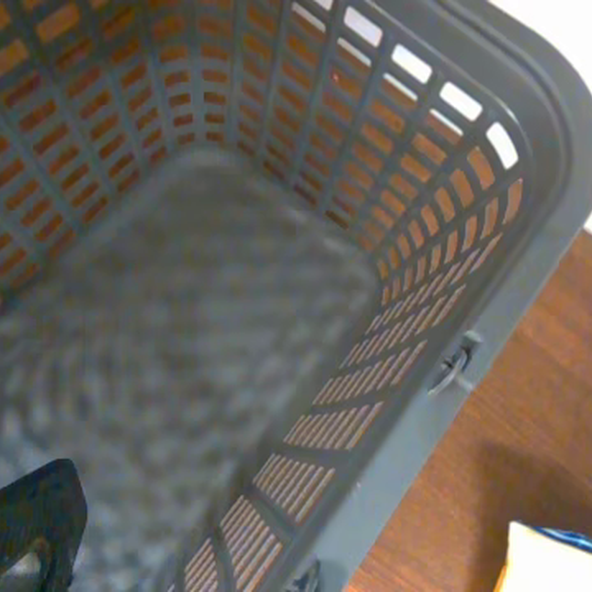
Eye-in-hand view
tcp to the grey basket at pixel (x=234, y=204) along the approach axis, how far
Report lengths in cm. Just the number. 39.9
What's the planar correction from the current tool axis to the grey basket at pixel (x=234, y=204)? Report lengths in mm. left by 105 and down by 65
